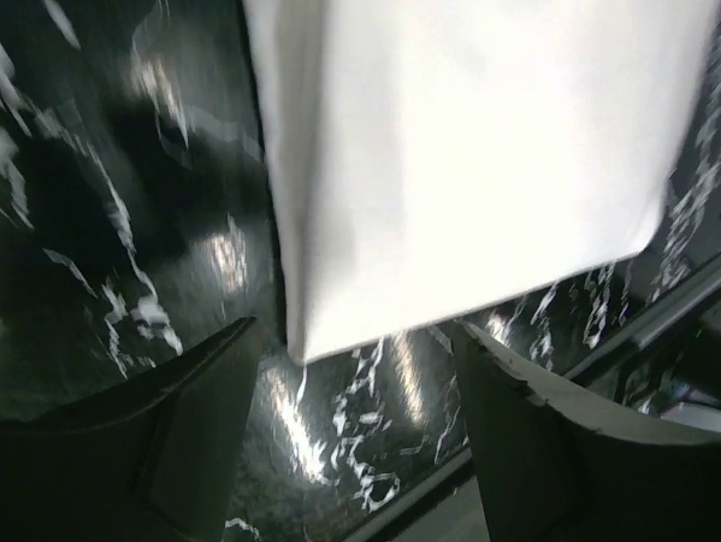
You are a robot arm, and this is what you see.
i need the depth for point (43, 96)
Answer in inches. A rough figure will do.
5
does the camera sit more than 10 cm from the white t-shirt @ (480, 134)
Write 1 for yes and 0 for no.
1
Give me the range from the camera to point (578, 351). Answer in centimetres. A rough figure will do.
37
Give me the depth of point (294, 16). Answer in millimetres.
151
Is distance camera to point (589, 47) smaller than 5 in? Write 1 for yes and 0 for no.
0
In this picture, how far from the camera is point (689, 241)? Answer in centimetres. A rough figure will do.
41
